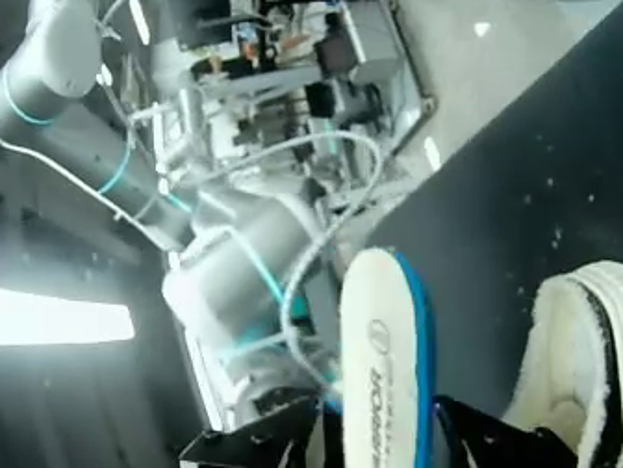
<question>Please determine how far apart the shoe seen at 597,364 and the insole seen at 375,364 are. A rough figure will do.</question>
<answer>About 123 millimetres, straight-line.</answer>
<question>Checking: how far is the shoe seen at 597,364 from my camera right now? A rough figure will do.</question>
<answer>That's 151 millimetres.</answer>
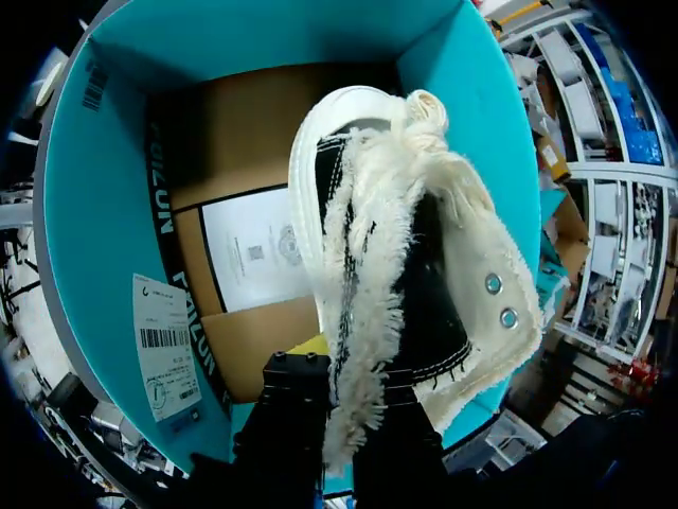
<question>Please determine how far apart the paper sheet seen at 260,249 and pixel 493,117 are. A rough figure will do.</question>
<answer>About 233 millimetres, straight-line.</answer>
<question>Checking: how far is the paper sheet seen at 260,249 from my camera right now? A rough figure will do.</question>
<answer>That's 213 millimetres.</answer>
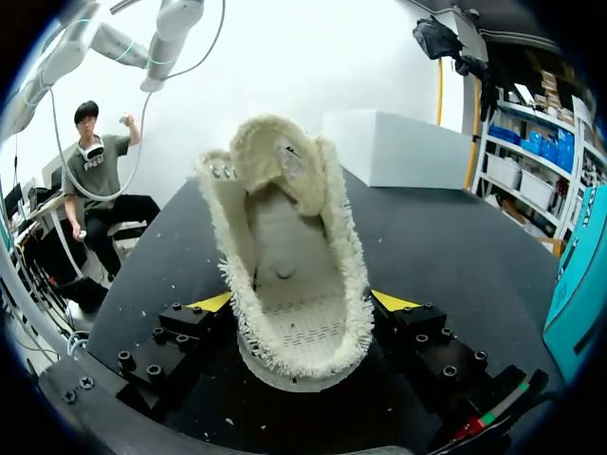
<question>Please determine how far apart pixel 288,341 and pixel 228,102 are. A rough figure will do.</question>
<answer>About 1538 millimetres, straight-line.</answer>
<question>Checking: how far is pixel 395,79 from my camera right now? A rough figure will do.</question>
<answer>That's 1229 millimetres.</answer>
